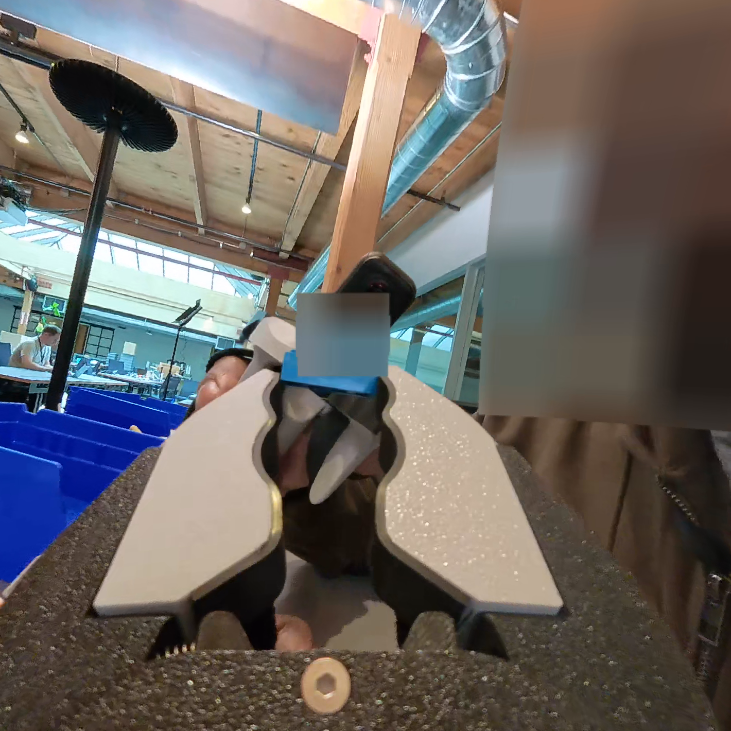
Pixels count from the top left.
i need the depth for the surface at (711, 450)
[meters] 0.256
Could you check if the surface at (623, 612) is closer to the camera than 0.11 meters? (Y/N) Y
